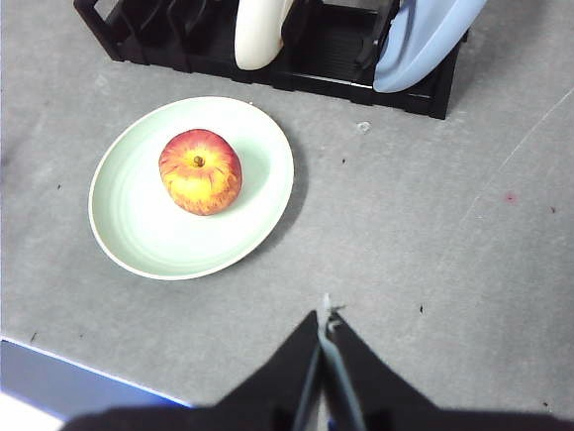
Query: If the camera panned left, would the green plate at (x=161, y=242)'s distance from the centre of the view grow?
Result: no
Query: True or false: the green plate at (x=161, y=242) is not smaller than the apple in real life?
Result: true
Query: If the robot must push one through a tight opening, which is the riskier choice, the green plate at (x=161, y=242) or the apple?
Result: the green plate
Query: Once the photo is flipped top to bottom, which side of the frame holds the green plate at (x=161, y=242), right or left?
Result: left
